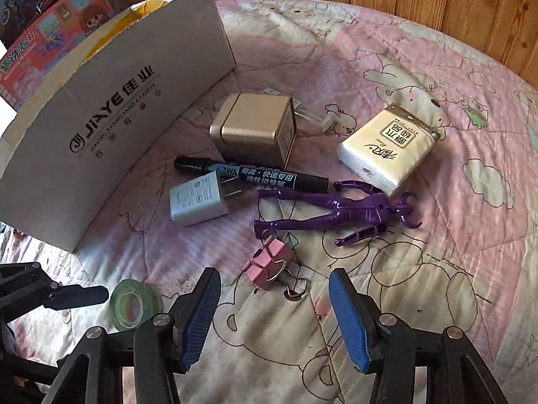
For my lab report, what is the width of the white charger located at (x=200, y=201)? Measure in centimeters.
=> 3.4 centimeters
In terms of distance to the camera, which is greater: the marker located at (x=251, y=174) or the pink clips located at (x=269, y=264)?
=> the marker
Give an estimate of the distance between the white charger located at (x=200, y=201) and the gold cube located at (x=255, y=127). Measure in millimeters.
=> 66 millimeters
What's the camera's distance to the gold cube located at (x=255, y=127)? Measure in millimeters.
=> 157 millimeters
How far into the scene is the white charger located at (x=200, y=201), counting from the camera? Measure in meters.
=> 0.170 meters
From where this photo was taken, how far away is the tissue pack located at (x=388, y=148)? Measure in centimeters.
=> 15.6 centimeters
